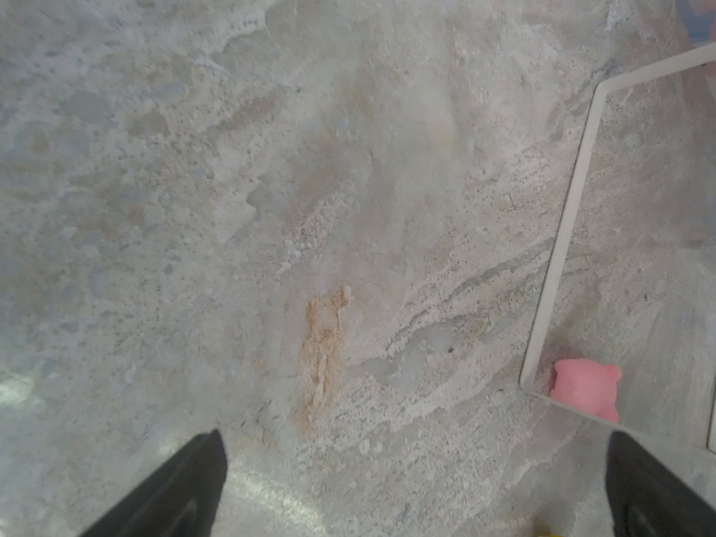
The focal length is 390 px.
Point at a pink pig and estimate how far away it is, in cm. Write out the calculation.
Pixel: (586, 379)
Edge pixels: (555, 381), (616, 393)
Apparent size = √((616 - 555)² + (393 - 381)²) = 62 px
Physical size ≈ 3.9 cm
Depth = focal length · physical size / apparent size = 390 · 3.9 / 62 = 24.5 cm
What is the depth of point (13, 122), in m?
0.116
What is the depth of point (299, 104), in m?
0.163
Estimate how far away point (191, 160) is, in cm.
14.1
